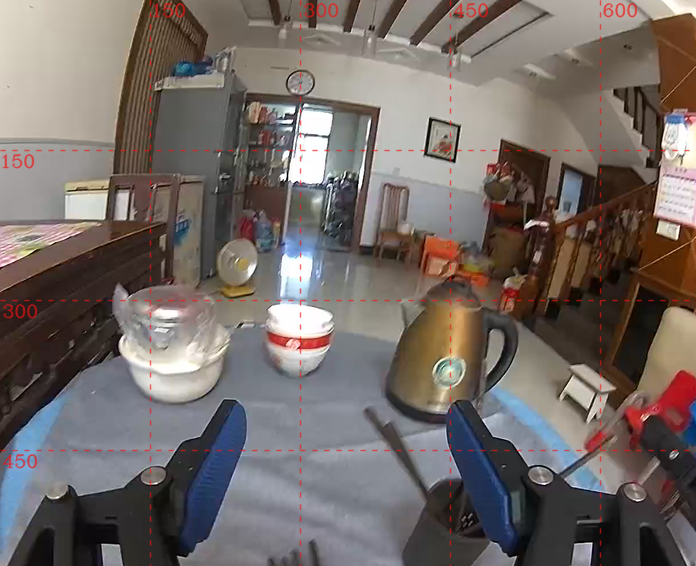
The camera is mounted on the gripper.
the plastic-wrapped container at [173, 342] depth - 17.5 inches
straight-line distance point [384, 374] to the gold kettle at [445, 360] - 7.3 inches
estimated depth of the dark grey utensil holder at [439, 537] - 9.4 inches
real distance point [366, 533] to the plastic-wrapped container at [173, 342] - 13.9 inches
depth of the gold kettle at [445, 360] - 20.2 inches
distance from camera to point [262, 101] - 160.9 inches
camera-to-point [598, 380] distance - 62.6 inches
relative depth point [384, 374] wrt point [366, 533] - 14.0 inches
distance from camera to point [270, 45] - 147.3 inches
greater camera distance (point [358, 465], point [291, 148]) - Point [291, 148]
